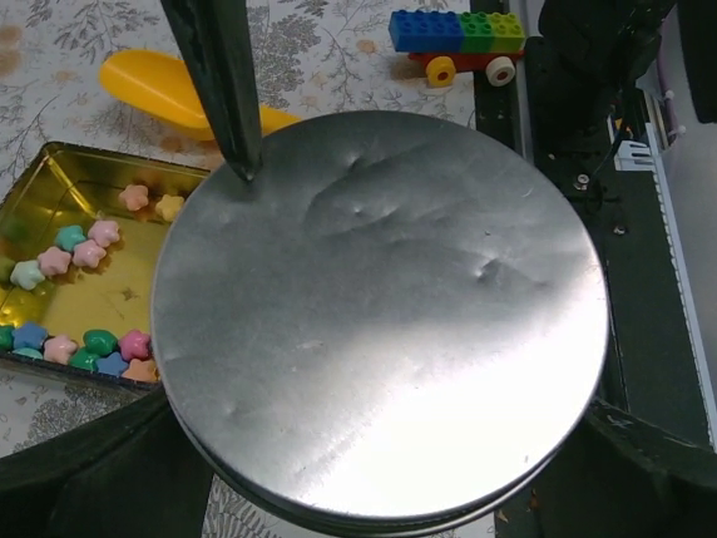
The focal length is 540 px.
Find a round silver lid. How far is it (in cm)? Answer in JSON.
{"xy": [379, 289], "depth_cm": 9.5}
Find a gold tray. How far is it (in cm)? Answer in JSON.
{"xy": [69, 187], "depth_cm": 44.6}
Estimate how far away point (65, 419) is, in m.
0.38
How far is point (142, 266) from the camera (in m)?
0.43
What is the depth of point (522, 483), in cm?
8.5
